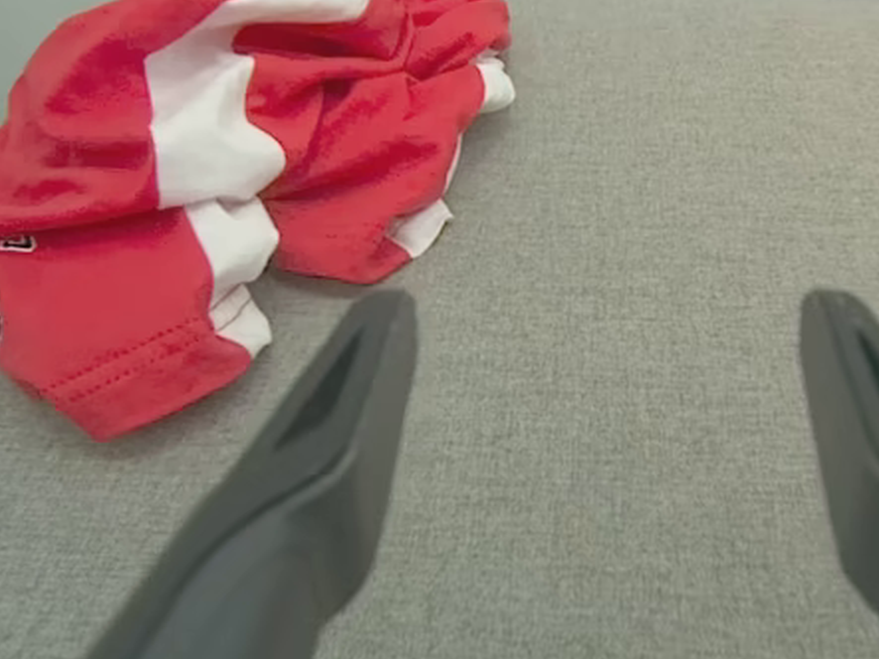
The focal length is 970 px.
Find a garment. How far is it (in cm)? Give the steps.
Pixel: (241, 108)
Endpoints: (115, 3), (293, 270)
Span in pixels = √((293 − 115)² + (270 − 3)²) = 321 px
True span ≈ 9.4 cm
Distance = focal length × true span ÷ span in pixels = 970 × 9.4 ÷ 321 = 28.4 cm
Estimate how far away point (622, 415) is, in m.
0.251
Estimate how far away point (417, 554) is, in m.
0.221
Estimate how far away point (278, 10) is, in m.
0.307
